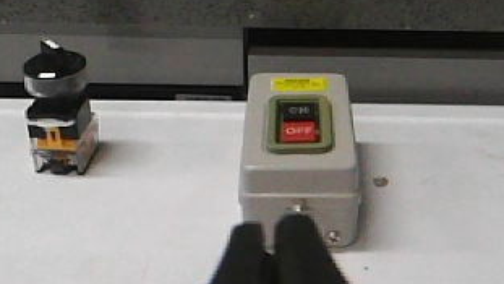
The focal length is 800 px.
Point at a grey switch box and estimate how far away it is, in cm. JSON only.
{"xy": [297, 138], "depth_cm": 39.4}
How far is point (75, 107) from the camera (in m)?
0.445
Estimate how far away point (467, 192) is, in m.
0.443
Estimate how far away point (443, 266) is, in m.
0.389
